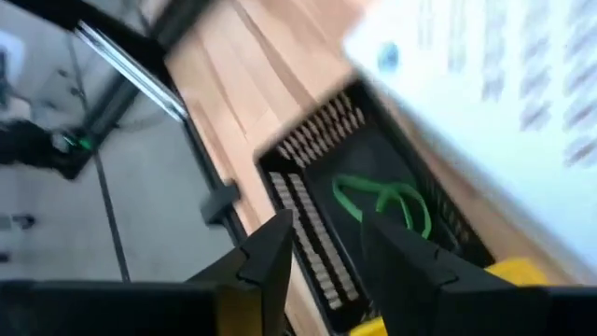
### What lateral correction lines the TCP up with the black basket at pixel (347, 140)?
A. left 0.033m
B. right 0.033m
B

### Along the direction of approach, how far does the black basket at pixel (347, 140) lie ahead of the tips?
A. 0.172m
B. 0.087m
A

